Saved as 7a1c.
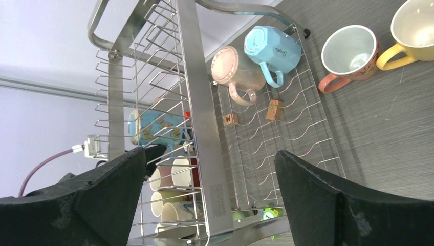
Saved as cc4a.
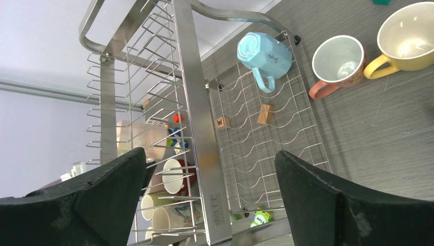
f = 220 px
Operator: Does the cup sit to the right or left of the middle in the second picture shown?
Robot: right
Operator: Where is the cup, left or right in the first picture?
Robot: right
